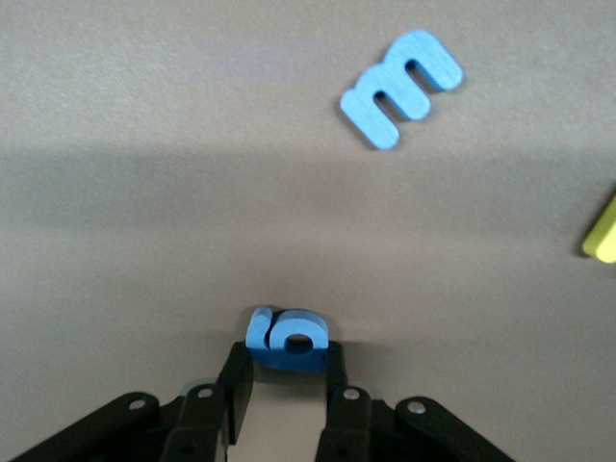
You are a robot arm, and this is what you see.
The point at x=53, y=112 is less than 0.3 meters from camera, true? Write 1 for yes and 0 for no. 1
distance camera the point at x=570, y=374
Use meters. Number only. 0.152
